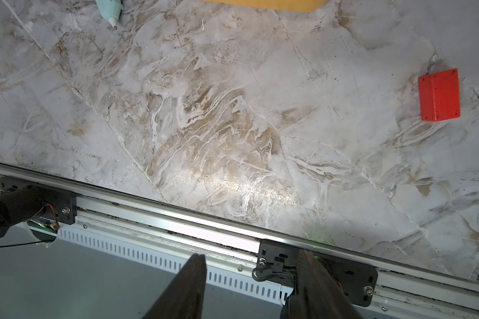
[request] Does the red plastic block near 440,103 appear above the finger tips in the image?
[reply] yes
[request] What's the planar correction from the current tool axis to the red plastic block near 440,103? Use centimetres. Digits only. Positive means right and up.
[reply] 23.9, 2.7
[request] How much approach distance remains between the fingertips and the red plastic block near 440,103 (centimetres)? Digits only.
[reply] 19.0
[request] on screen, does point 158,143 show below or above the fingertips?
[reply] above
